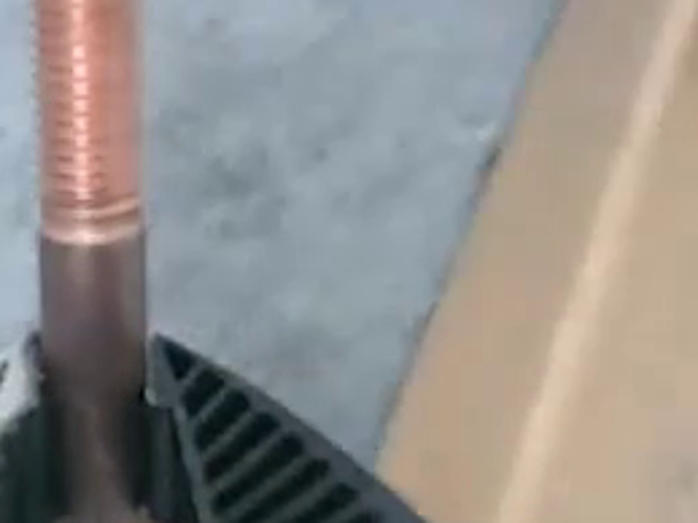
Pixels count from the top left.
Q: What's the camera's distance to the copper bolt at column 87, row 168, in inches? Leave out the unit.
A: 4.1
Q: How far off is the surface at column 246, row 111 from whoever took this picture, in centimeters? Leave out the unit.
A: 21.3
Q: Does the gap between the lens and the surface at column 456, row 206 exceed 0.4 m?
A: No
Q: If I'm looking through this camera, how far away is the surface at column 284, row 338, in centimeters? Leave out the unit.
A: 20.4
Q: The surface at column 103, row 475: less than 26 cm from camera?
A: Yes
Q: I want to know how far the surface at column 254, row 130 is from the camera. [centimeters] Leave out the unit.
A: 21.2
